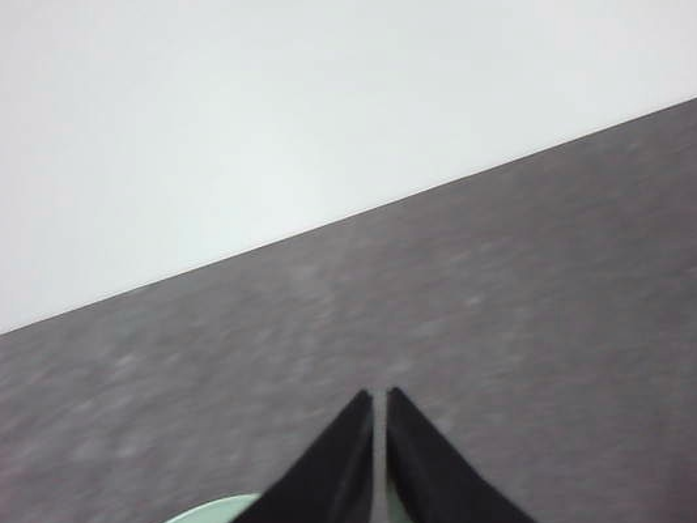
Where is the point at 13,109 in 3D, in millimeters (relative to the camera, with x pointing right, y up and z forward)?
(-422, 193, 772)

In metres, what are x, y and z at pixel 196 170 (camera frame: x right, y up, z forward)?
(-0.195, 0.117, 0.772)

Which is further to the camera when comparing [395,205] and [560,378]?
[395,205]

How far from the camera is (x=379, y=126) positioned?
2.298 ft

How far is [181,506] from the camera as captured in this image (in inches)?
16.83

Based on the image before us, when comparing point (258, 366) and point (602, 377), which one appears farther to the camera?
point (258, 366)

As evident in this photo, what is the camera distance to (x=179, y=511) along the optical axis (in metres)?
0.424

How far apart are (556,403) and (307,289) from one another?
339 mm

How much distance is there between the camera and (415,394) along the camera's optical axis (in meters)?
0.422

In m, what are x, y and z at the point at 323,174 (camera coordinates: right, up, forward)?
(-0.031, 0.110, 0.744)

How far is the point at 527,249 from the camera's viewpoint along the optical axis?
52.7 centimetres

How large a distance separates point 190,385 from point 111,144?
1.204ft

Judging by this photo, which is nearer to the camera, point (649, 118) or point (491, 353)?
point (491, 353)

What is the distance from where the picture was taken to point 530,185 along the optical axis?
0.635m

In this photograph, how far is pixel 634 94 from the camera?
631mm

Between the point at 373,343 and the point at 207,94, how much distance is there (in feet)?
1.293

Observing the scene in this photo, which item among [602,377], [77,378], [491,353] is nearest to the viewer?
[602,377]

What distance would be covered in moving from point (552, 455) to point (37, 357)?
72.1 centimetres

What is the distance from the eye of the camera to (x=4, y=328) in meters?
0.956

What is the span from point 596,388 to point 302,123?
1.583ft

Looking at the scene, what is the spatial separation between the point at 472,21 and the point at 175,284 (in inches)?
20.35

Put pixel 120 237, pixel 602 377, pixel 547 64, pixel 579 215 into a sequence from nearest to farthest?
pixel 602 377 < pixel 579 215 < pixel 547 64 < pixel 120 237

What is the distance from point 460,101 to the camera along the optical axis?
2.193 feet
